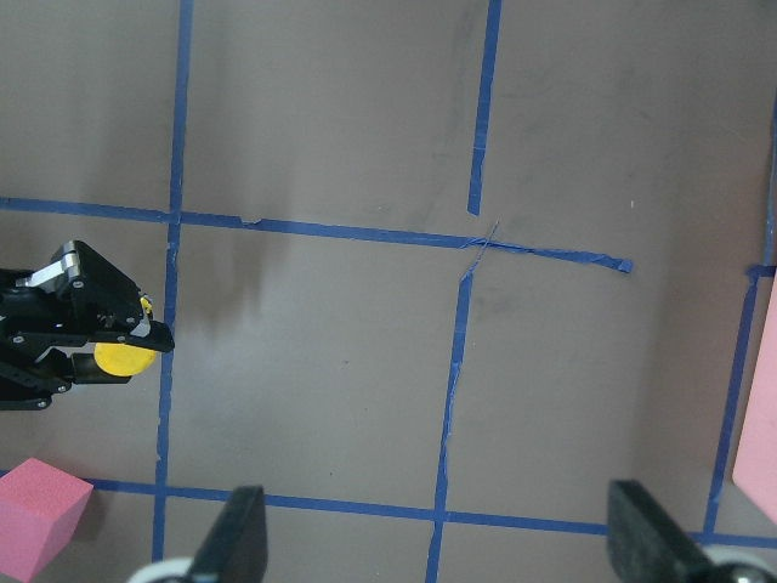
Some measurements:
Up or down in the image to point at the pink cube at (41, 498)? down
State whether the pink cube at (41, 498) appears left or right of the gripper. left
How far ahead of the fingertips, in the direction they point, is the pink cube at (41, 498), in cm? 27.0
